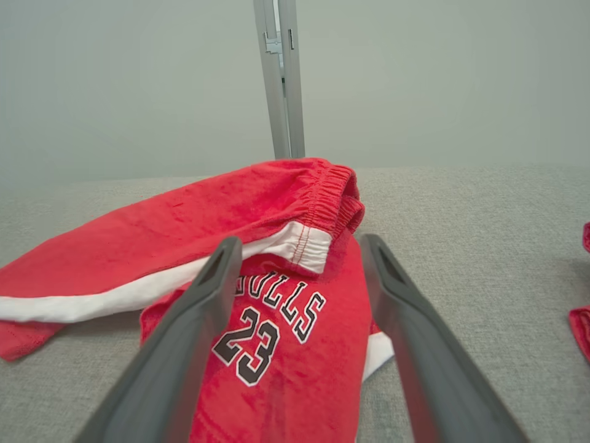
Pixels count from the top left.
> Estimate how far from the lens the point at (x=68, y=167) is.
~27 inches
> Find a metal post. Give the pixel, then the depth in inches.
(x=275, y=74), 22 inches
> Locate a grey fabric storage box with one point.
I don't see any grey fabric storage box in this image.
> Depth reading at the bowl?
I can't spot any bowl.
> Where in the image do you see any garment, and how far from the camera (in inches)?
(x=173, y=240), 8 inches
